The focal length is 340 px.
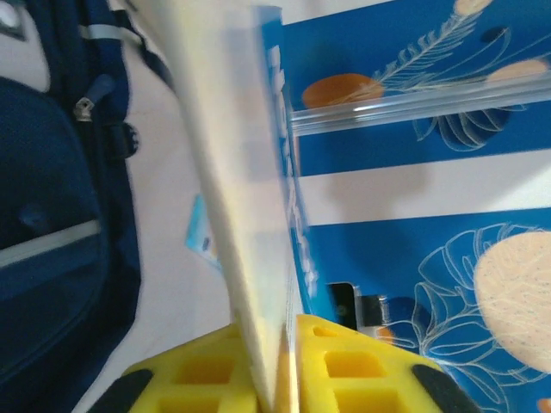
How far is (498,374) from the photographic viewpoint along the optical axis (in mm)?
574

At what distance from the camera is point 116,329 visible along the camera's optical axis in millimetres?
247

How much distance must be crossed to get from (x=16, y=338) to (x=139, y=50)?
36.8 cm

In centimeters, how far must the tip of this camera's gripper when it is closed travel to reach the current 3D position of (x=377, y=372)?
3.1

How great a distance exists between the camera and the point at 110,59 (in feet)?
0.948

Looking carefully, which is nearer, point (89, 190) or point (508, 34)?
point (89, 190)

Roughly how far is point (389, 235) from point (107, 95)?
0.561 m

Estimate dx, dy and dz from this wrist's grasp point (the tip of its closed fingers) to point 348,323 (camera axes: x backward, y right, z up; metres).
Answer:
(-0.156, 0.052, -0.052)

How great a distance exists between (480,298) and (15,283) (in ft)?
2.214

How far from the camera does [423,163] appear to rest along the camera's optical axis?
2.253ft

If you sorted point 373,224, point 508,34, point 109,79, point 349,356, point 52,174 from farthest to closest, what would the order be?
point 373,224
point 508,34
point 109,79
point 52,174
point 349,356

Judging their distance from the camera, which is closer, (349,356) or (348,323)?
(349,356)

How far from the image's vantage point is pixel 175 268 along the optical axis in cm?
46.2

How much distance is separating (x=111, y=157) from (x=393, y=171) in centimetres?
56.6

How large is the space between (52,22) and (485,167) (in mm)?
703

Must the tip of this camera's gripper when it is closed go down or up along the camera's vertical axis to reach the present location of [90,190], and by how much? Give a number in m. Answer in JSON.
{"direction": "up", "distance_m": 0.046}

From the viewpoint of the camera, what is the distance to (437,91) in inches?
26.49

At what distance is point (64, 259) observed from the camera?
212 mm

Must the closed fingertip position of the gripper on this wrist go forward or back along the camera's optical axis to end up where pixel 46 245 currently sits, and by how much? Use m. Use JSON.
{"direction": "forward", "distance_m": 0.108}

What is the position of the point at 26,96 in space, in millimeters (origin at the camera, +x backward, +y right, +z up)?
(-205, -153, 67)

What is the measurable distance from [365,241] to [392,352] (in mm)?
637

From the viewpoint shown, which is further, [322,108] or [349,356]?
[322,108]

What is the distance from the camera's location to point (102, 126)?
0.897ft

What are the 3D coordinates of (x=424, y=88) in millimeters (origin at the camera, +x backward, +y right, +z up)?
(-671, 295, 235)

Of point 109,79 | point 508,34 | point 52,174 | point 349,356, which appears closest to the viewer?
point 349,356

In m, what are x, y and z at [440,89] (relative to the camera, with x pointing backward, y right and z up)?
(-0.669, 0.328, 0.233)

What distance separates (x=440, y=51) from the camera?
564mm
